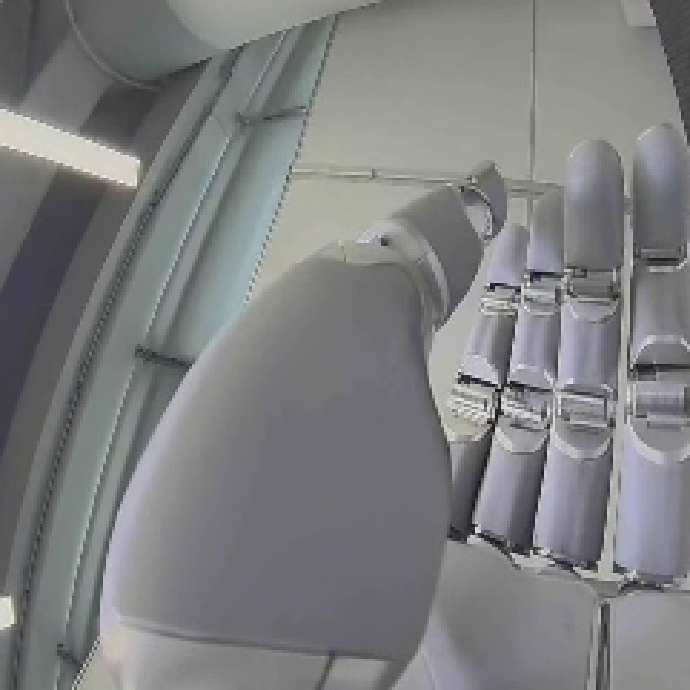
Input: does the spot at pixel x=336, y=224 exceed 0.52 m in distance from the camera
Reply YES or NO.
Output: YES.
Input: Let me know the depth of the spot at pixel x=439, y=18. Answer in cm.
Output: Close to 123.8 cm.
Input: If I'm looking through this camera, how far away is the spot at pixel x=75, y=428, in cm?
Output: Its depth is about 155.3 cm.
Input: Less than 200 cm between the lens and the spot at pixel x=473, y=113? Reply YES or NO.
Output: YES.
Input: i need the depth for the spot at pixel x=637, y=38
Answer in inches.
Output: Estimated at 37.3 in.
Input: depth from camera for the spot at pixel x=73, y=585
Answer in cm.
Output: It's roughly 156.1 cm from the lens.
